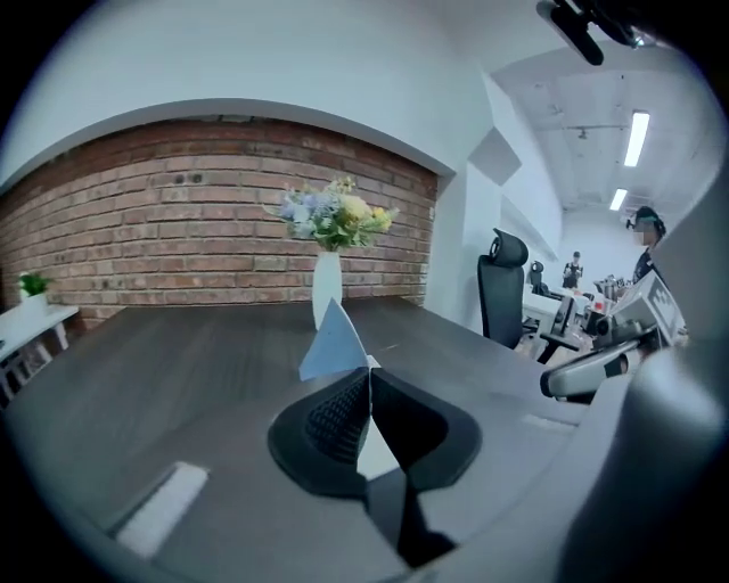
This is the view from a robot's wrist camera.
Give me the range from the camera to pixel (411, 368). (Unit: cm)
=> Around 32.6 cm
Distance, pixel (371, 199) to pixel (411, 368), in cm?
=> Around 65.6 cm
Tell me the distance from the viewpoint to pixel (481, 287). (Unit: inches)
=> Around 25.7 in
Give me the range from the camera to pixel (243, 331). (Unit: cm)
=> Around 37.7 cm
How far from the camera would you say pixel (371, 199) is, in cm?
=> Around 68.6 cm
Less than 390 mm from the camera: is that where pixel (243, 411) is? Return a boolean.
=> True
